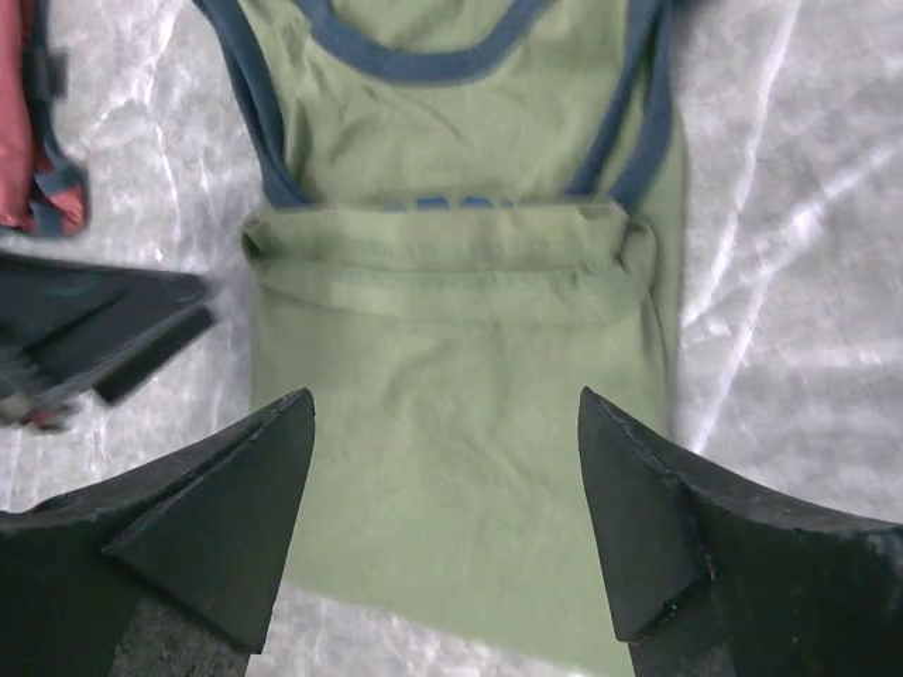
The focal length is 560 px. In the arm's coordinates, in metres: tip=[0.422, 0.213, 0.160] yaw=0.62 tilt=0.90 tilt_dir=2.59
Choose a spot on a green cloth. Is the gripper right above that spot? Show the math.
Green cloth: pixel (446, 332)
Spot straight below the gripper: (583, 355)
Offset right in the image ≈ -0.077 m
Offset up in the image ≈ 0.009 m
Image right, in the arm's axes = (cos(yaw), sin(yaw)) = (cos(0.62), sin(0.62)) = (0.814, 0.581)
Image up, in the arm's axes = (-sin(yaw), cos(yaw)) = (-0.581, 0.814)
Move = offset right · image right + offset up · image up = -0.077 · (0.814, 0.581) + 0.009 · (-0.581, 0.814) = (-0.068, -0.037) m
New position = tip + move = (0.422, 0.213) + (-0.068, -0.037) = (0.354, 0.176) m
Distance to move = √((-0.068)² + (-0.037)²) = 0.077 m
Lined up (within 0.02 m)? 0.077 ≥ 0.02, so no
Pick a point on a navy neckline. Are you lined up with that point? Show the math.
Navy neckline: pixel (384, 62)
Spot straight below the gripper: (583, 355)
Offset right in the image ≈ -0.111 m
Offset up in the image ≈ 0.160 m
Image right, in the arm's axes = (cos(yaw), sin(yaw)) = (cos(0.62), sin(0.62)) = (0.814, 0.581)
Image up, in the arm's axes = (-sin(yaw), cos(yaw)) = (-0.581, 0.814)
Move = offset right · image right + offset up · image up = -0.111 · (0.814, 0.581) + 0.160 · (-0.581, 0.814) = (-0.183, 0.066) m
New position = tip + move = (0.422, 0.213) + (-0.183, 0.066) = (0.239, 0.279) m
Distance to move = √((-0.183)² + 0.066²) = 0.195 m
Lined up (within 0.02 m)? 0.195 ≥ 0.02, so no
